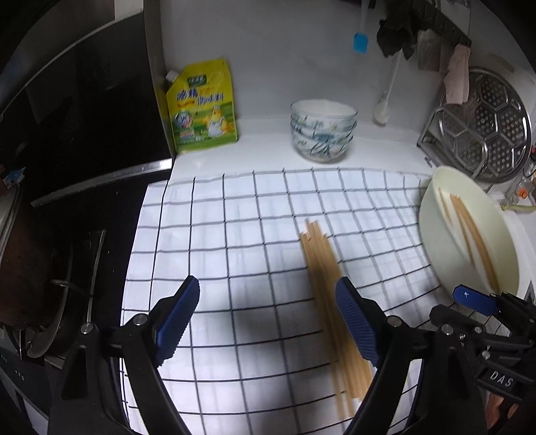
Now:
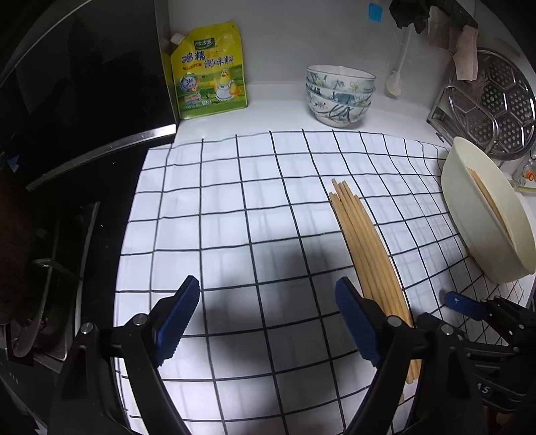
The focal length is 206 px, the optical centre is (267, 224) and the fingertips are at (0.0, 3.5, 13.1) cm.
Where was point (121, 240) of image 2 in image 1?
[126, 268]
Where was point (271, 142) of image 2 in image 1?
[254, 183]
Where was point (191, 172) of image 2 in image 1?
[183, 211]
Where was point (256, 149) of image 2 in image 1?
[240, 190]
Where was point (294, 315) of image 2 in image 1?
[260, 336]
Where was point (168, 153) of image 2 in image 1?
[164, 190]
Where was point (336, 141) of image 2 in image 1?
[314, 180]
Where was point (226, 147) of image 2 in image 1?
[214, 187]
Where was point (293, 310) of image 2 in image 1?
[259, 332]
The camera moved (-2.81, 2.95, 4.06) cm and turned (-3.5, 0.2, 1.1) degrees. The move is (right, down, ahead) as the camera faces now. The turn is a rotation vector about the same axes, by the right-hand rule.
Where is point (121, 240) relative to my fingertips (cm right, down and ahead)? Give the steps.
Match in image 1: (126, 268)
Lens distortion: too large to triangulate
Depth: about 18.5 cm
Right of the camera: about -16.1 cm
Down from the camera: about 1.8 cm
From the fingertips = (right, down, depth) - fingertips = (-16.1, 1.8, 18.5) - (0.0, 3.5, 13.1) = (-16.1, -1.7, 5.4) cm
Would the fingertips close on that exact spot? no
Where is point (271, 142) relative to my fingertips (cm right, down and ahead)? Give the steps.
Match in image 1: (254, 183)
Lens distortion: too large to triangulate
Depth: about 25.6 cm
Right of the camera: about 0.6 cm
Down from the camera: about -10.9 cm
From the fingertips = (right, down, depth) - fingertips = (0.6, -10.9, 25.6) - (0.0, 3.5, 13.1) = (0.6, -14.4, 12.5) cm
Would the fingertips close on that exact spot? no
